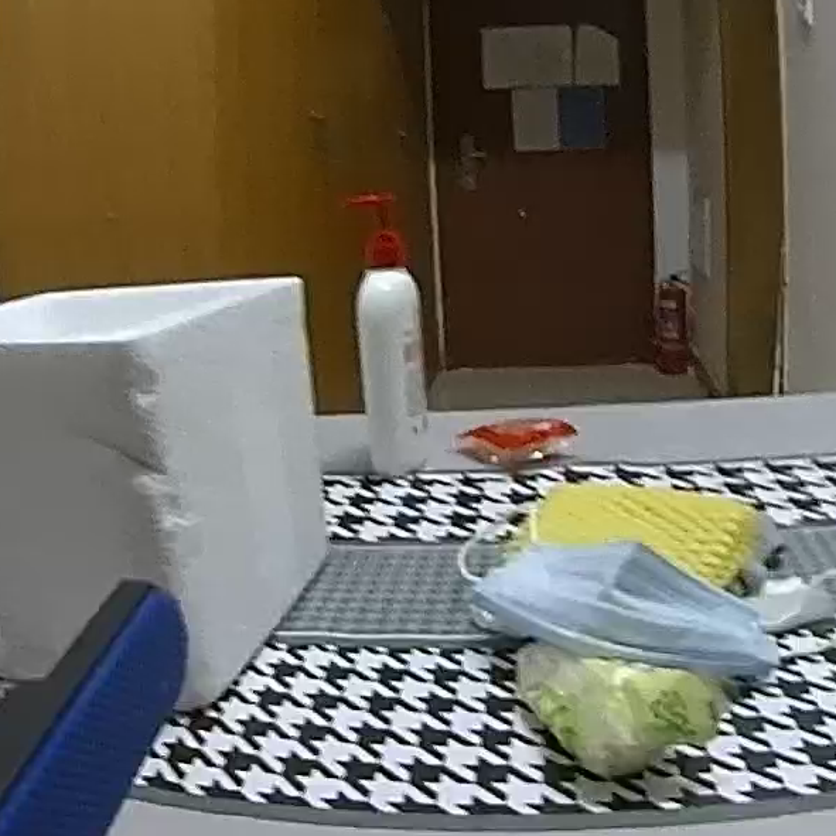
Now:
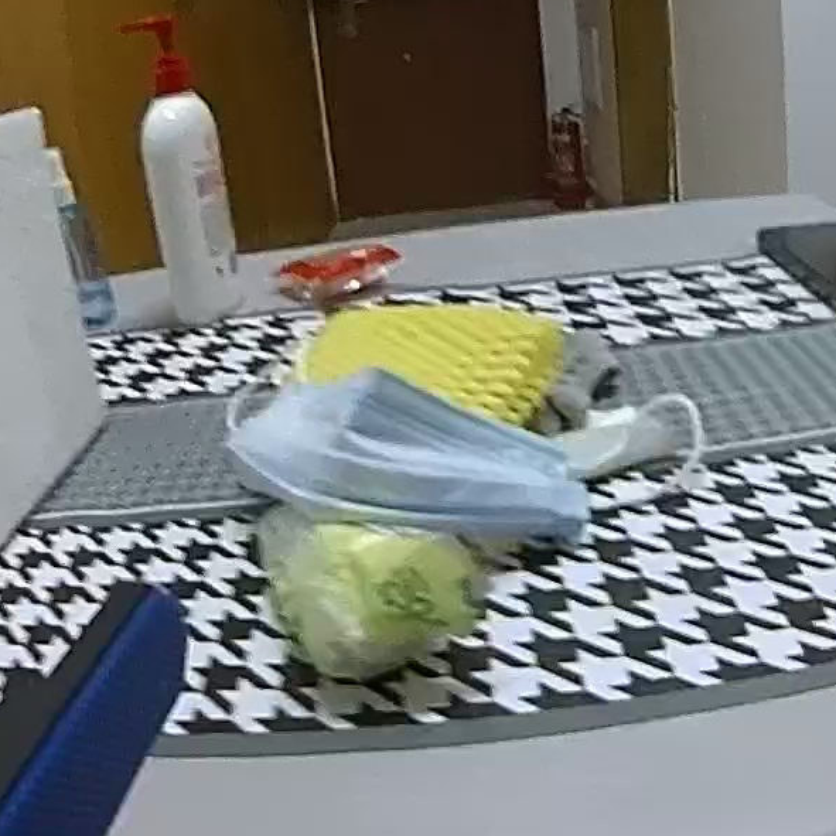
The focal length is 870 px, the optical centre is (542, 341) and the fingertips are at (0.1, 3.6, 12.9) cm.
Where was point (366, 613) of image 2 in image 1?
[637, 725]
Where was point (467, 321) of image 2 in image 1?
[679, 504]
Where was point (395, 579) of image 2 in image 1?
[662, 699]
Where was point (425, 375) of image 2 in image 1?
[649, 545]
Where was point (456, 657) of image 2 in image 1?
[683, 762]
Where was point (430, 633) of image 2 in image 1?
[672, 742]
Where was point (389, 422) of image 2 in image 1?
[641, 582]
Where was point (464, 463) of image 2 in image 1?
[692, 617]
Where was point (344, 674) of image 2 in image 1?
[601, 771]
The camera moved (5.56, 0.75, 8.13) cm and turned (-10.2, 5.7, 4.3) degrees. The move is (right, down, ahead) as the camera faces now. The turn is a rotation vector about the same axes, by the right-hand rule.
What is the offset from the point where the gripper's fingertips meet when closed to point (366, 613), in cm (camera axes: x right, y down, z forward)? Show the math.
Same point in image 1: (637, 725)
Lens distortion: too large to triangulate
Estimated depth ≈ 20.8 cm
Right of the camera ≈ -4.4 cm
Down from the camera ≈ 6.9 cm
Offset = (right, down, depth) - fingertips = (-4.4, 6.9, 20.8) - (0.1, 3.6, 12.9) = (-4.5, 3.3, 7.9) cm
Between the fingers? no
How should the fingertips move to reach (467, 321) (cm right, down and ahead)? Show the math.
Same point in image 1: (679, 504)
Lens distortion: small
Without the rotation = (679, 504) rotated by (10.2, -5.7, -4.3) degrees = (596, 339)
Disparity in x = 596 - 467 = 129 px
Pixels from centre = 596 - 542 = 54 px
Depth = (focal length × move right - pixels from centre × move ahead) / disparity = (870 × 5.56 - 54 × 8.13) / 129 = (4837.2 - 439.02) / 129 = 4398.18 / 129 = 34.1 cm
Right of the camera = (x - centre x) × depth / focal length = (467 - 542) × 34.1 / 870 = -2.9 cm
Down from the camera = (y - centre y) × depth / focal length = (321 - 341) × 34.1 / 870 = -0.8 cm
Offset = (right, down, depth) - fingertips = (-2.9, -0.8, 34.1) - (0.1, 3.6, 12.9) = (-3.0, -4.4, 21.2) cm
Between the fingers? no
